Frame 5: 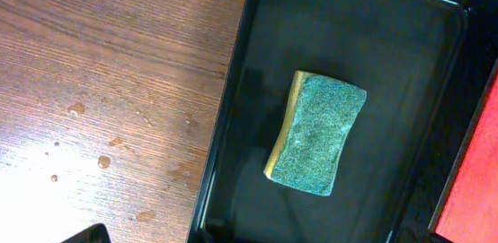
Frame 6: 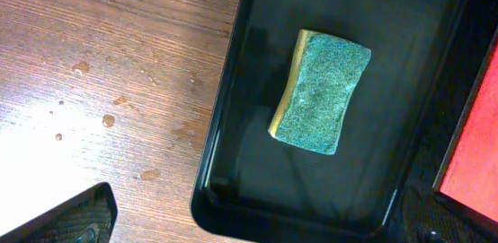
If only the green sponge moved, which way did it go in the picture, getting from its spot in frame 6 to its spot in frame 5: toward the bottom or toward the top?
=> Toward the bottom.
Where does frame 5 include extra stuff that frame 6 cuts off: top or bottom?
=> Top.
